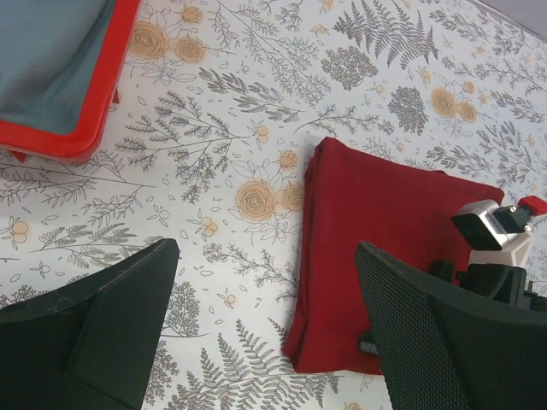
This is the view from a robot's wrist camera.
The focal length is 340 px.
- point (303, 144) depth value (m): 0.35
- measured depth of point (479, 177) (m): 0.42
- est. distance point (224, 51) to point (522, 150) (m): 0.42
